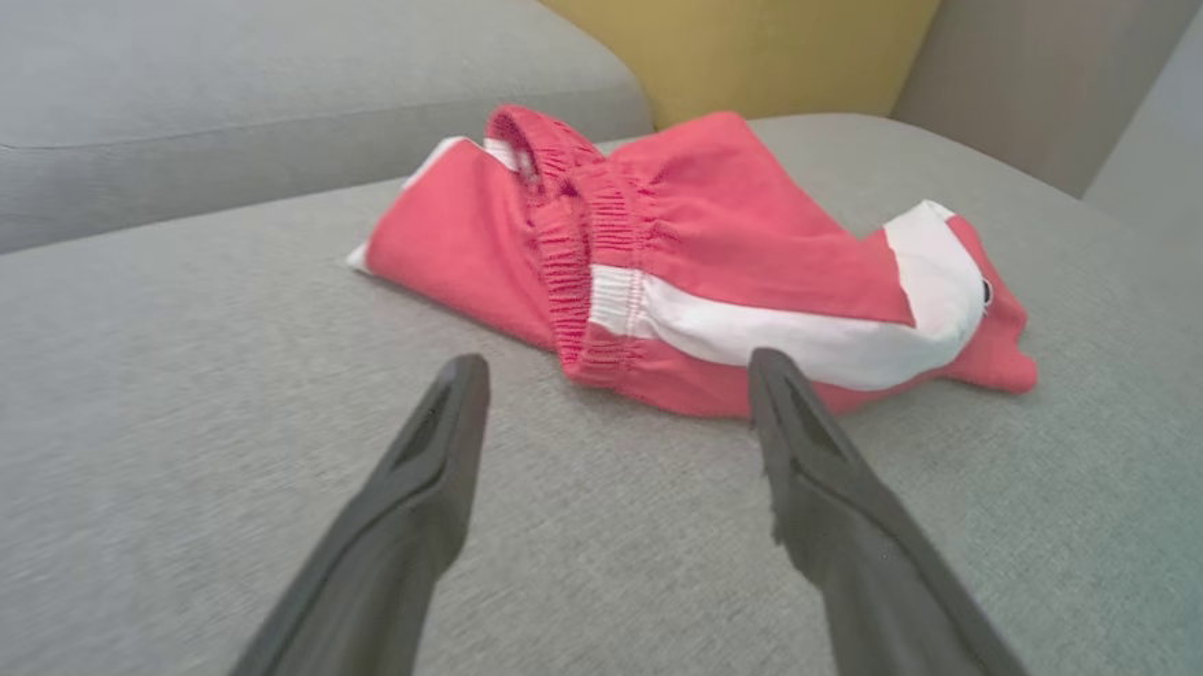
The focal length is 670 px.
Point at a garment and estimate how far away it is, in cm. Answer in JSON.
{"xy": [653, 259], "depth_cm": 21.6}
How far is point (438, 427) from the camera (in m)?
0.09
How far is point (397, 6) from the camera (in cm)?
60.1
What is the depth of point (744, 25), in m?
0.63
